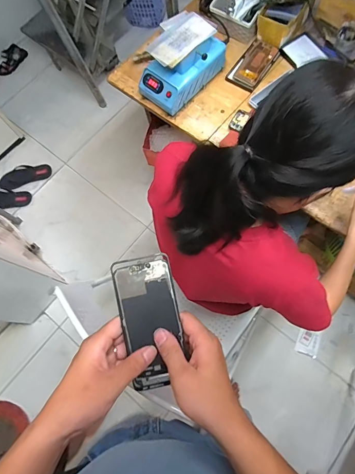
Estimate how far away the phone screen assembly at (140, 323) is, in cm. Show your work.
Endpoints: (139, 257), (164, 385)
Physical size ≈ 15.7 cm
Size in pixels = √((164 - 139)² + (385 - 257)²) = 130 px
Focal length ≈ 320 px
Depth = focal length · physical size / size in pixels = 320 · 15.7 / 130 = 38.6 cm
